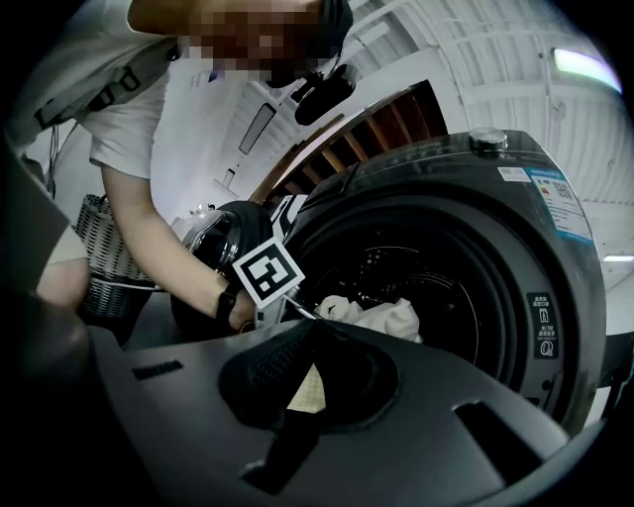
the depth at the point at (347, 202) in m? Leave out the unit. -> 0.28
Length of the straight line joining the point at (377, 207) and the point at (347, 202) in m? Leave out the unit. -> 0.07
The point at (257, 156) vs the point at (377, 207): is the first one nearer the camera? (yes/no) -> no
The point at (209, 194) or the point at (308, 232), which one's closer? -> point at (308, 232)
